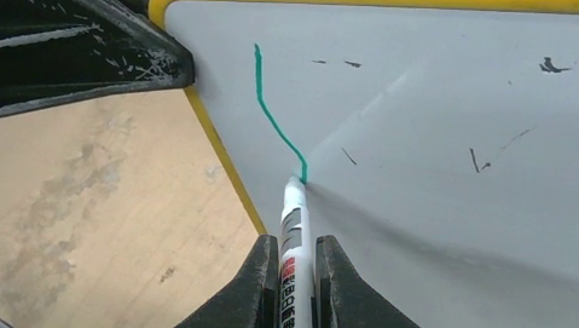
The depth of pixel (x=148, y=304) exceeds that of the small yellow-framed whiteboard at (x=568, y=162) by 25.7 cm.
The depth at pixel (x=455, y=289) is 20.6 cm.
Between the thin white marker pen at (x=291, y=212) and pixel (x=259, y=288), the object deeper in the scene is the thin white marker pen at (x=291, y=212).
